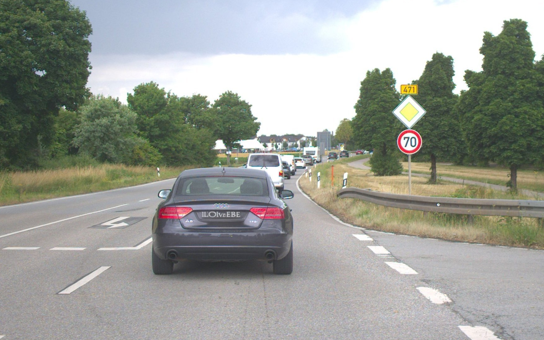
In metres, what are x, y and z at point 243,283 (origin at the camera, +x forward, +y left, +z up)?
(13.20, 0.35, -1.38)

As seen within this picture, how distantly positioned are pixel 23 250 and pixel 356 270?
6028 mm

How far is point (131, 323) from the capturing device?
1004 cm

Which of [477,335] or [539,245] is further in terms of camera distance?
[539,245]

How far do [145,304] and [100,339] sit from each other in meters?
2.22

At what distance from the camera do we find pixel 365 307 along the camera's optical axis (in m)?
11.0

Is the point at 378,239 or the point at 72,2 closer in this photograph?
the point at 378,239

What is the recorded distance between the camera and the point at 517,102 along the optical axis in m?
62.5

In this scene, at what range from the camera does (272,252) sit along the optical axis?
1277cm

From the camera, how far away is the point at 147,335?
30.5 feet

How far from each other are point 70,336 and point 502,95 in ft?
184

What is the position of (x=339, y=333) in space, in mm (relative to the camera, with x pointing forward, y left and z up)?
(9419, -596, -1429)

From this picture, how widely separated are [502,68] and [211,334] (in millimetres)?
56677

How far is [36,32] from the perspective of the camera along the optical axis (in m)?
50.1

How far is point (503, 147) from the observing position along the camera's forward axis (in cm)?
6254

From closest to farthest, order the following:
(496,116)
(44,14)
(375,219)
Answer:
(375,219) < (44,14) < (496,116)

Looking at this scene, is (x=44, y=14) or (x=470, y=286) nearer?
(x=470, y=286)

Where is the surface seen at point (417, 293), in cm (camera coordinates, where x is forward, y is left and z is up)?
(1217, -165, -139)

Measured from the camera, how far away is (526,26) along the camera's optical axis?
210 ft

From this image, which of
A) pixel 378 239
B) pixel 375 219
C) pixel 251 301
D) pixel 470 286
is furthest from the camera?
pixel 375 219

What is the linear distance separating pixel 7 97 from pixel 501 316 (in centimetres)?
4183

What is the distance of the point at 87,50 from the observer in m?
51.9

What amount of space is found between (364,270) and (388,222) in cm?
894
